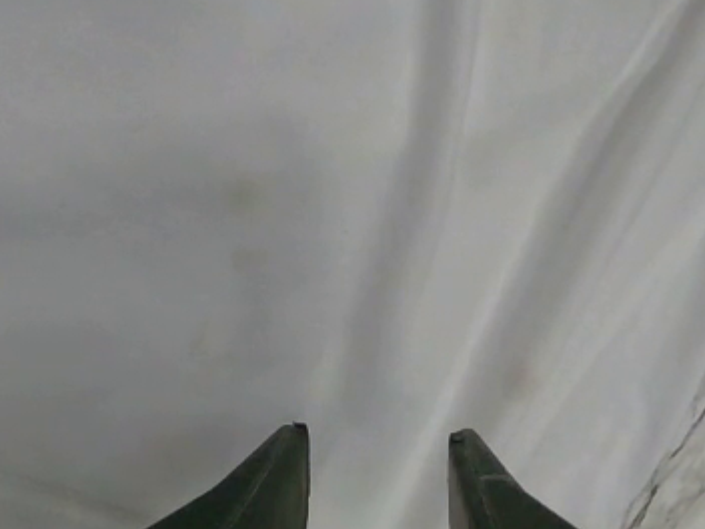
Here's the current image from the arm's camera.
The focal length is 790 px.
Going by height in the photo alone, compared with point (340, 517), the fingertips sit higher.
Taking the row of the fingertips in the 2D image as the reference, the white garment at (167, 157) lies above it.
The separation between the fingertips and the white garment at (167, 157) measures 6.5 cm.
